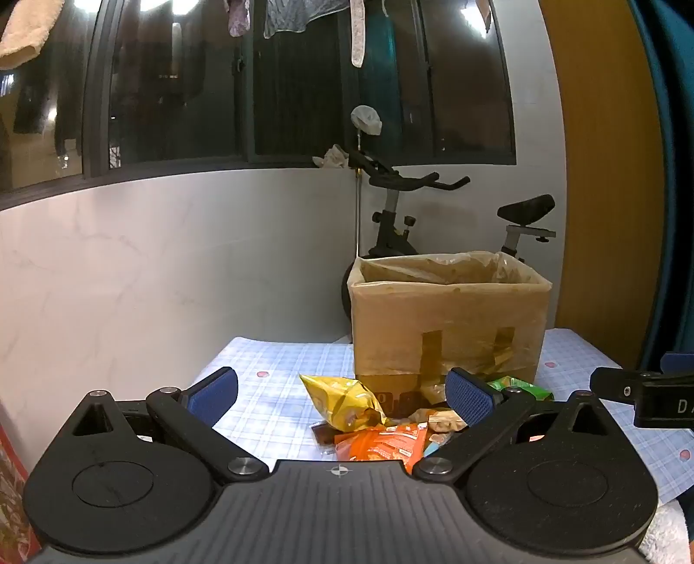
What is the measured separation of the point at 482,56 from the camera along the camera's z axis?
1135 millimetres

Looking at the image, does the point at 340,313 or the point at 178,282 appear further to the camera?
the point at 340,313

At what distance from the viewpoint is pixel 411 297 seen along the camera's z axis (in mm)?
420

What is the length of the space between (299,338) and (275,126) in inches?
40.68

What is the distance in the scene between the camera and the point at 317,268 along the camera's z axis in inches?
61.37

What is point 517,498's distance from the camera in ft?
0.146

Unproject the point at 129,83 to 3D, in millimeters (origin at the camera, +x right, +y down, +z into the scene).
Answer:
(-845, -827, 870)

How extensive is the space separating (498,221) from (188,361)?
1391 mm

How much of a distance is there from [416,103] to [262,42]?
2.890 feet

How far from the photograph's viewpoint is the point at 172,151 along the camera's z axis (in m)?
1.083

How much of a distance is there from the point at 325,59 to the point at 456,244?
1295 mm

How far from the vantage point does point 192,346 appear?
113.5cm

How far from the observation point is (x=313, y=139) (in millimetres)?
1576

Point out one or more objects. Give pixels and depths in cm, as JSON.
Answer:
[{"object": "orange packet", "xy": [384, 443], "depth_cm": 35.5}, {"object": "yellow bag", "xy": [343, 401], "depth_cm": 41.4}, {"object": "open cardboard box", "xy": [449, 321], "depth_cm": 42.2}]

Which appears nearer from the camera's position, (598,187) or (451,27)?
(598,187)

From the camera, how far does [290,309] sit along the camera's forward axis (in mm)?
1473

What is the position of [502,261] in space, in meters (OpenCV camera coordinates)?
(0.297, -0.056, 0.551)
